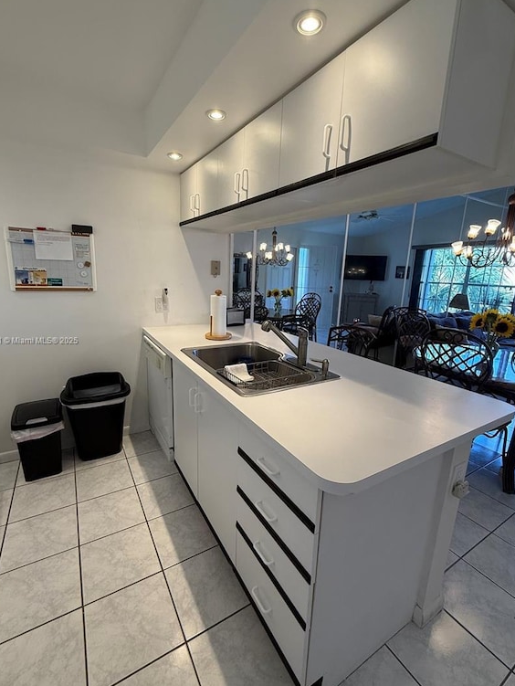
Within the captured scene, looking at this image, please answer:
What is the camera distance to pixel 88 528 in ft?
5.72

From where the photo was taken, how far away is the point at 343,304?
5.69 metres

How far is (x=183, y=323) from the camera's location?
110 inches

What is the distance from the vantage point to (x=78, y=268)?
2.29 metres

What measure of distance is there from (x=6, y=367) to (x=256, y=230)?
2.26 metres

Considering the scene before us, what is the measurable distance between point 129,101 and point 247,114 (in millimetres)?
996

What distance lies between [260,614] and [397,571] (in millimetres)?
556

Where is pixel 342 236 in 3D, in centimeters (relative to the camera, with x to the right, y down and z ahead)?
(142, -178, 536)

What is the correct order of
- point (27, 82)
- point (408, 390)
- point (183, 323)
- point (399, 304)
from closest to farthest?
point (408, 390)
point (27, 82)
point (183, 323)
point (399, 304)

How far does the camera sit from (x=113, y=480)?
7.05 ft

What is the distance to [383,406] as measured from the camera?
4.08 feet

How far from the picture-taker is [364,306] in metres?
6.02

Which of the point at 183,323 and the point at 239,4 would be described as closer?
the point at 239,4

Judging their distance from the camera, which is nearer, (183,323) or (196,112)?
(196,112)

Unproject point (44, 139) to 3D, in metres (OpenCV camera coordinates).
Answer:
(-1.38, -1.32, 2.03)

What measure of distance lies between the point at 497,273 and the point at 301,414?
5.68m

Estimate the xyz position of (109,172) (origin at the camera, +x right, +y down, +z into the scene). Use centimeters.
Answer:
(-108, -124, 229)

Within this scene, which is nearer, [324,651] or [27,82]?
[324,651]

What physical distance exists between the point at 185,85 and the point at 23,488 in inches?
98.7

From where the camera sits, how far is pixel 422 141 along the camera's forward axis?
3.05 feet

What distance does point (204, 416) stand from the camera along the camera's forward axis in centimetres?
158

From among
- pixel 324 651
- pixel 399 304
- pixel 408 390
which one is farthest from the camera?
pixel 399 304

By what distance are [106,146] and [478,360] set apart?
2958mm
